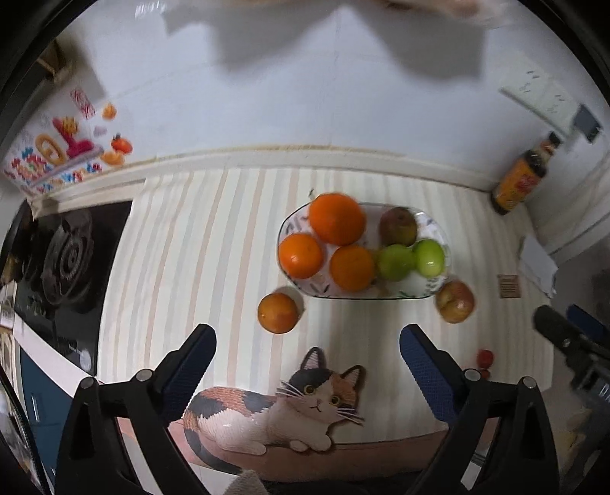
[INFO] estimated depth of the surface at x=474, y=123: 10.8 inches.
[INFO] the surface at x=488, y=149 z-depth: 12.4 inches.
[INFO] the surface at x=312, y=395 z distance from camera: 11.2 inches.
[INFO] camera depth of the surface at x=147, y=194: 16.3 inches.
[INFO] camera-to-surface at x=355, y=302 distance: 13.1 inches.
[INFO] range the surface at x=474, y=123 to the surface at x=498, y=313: 13.5 inches.
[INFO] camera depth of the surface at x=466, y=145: 12.7 inches.
